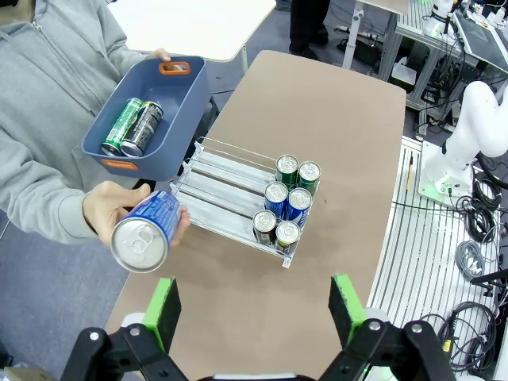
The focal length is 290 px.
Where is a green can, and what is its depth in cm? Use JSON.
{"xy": [309, 171], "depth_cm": 64.1}
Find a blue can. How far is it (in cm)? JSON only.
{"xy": [300, 198], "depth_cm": 61.2}
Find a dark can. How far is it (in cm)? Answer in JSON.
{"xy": [136, 139], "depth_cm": 54.4}
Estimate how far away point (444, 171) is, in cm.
82.3
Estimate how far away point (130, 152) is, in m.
0.549
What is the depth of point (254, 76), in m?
0.984
